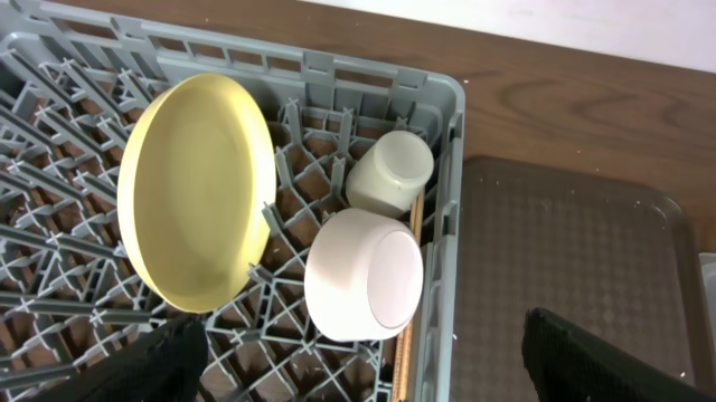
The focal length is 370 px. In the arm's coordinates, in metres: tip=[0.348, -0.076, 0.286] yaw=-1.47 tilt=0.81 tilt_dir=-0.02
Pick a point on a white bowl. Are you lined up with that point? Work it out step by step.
White bowl: at (364, 274)
Going straight down, the gripper lands at: (325, 330)
Gap right in the image ≈ 0.026 m
Gap up in the image ≈ 0.041 m
Image right, in the arm's axes = (cos(yaw), sin(yaw)) = (cos(-1.47), sin(-1.47)) = (0.101, -0.995)
Image up, in the arm's axes = (-sin(yaw), cos(yaw)) = (0.995, 0.101)
Move = gap right × image right + gap up × image up = 0.026 × (0.101, -0.995) + 0.041 × (0.995, 0.101) = (0.043, -0.022) m
Target = tip + move = (0.348, -0.076) + (0.043, -0.022) = (0.391, -0.098) m
Length of the move = √(0.043² + (-0.022)²) = 0.048 m
Lined up (within 0.02 m)? 0.048 ≥ 0.02, so no
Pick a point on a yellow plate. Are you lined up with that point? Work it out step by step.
Yellow plate: at (197, 191)
Going straight down, the gripper lands at: (325, 330)
Gap right in the image ≈ -0.108 m
Gap up in the image ≈ 0.104 m
Image right, in the arm's axes = (cos(yaw), sin(yaw)) = (cos(-1.47), sin(-1.47)) = (0.101, -0.995)
Image up, in the arm's axes = (-sin(yaw), cos(yaw)) = (0.995, 0.101)
Move = gap right × image right + gap up × image up = -0.108 × (0.101, -0.995) + 0.104 × (0.995, 0.101) = (0.093, 0.118) m
Target = tip + move = (0.348, -0.076) + (0.093, 0.118) = (0.441, 0.042) m
Length of the move = √(0.093² + 0.118²) = 0.150 m
Lined up (within 0.02 m)? 0.150 ≥ 0.02, so no
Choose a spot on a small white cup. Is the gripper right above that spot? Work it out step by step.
Small white cup: at (389, 173)
Going straight down, the gripper lands at: (325, 330)
Gap right in the image ≈ 0.049 m
Gap up in the image ≈ 0.131 m
Image right, in the arm's axes = (cos(yaw), sin(yaw)) = (cos(-1.47), sin(-1.47)) = (0.101, -0.995)
Image up, in the arm's axes = (-sin(yaw), cos(yaw)) = (0.995, 0.101)
Move = gap right × image right + gap up × image up = 0.049 × (0.101, -0.995) + 0.131 × (0.995, 0.101) = (0.135, -0.036) m
Target = tip + move = (0.348, -0.076) + (0.135, -0.036) = (0.483, -0.112) m
Length of the move = √(0.135² + (-0.036)²) = 0.140 m
Lined up (within 0.02 m)? 0.140 ≥ 0.02, so no
